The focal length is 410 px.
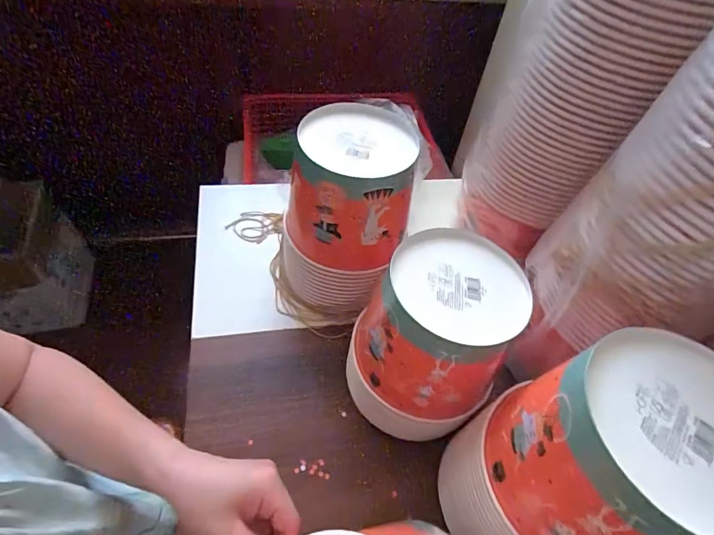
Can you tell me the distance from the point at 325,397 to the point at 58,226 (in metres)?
0.419

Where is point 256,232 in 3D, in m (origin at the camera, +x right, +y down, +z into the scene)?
(-0.153, -0.053, 0.624)

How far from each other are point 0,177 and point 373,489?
1.861 ft

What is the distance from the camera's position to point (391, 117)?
0.469m

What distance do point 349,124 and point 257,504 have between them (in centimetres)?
37.8

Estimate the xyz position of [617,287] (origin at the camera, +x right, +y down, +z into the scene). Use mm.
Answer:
(225, 18, 354)

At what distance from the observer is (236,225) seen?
0.622 metres

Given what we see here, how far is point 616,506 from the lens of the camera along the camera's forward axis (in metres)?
0.234

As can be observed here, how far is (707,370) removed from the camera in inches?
10.96

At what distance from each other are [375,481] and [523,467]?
0.632ft

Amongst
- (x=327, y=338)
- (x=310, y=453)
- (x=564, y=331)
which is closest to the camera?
(x=564, y=331)

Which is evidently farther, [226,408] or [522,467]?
[226,408]

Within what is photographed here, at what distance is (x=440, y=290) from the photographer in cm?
37.1

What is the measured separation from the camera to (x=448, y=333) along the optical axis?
1.101 ft

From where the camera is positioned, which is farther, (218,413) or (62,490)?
(218,413)

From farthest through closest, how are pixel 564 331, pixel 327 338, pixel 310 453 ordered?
pixel 327 338, pixel 310 453, pixel 564 331

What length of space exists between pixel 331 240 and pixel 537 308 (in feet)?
0.781

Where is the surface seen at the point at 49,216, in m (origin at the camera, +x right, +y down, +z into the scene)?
(-0.403, -0.067, 0.538)

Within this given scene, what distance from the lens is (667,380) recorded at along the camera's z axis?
0.904ft

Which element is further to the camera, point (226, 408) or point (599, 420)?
point (226, 408)

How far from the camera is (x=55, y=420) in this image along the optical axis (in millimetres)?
327

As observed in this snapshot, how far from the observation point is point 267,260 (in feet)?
1.954

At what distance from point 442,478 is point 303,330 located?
23.9cm
